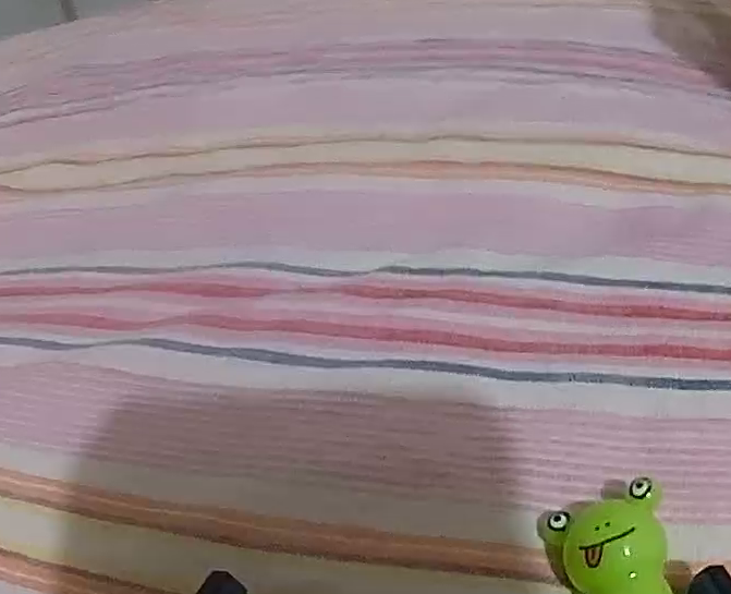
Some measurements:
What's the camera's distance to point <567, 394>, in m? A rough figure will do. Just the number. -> 0.14
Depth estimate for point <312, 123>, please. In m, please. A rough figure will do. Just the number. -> 0.23
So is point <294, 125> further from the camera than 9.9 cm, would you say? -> yes
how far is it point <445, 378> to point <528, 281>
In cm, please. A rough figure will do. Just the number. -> 4
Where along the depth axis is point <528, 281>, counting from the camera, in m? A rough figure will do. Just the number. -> 0.16
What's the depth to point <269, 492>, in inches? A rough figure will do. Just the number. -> 5
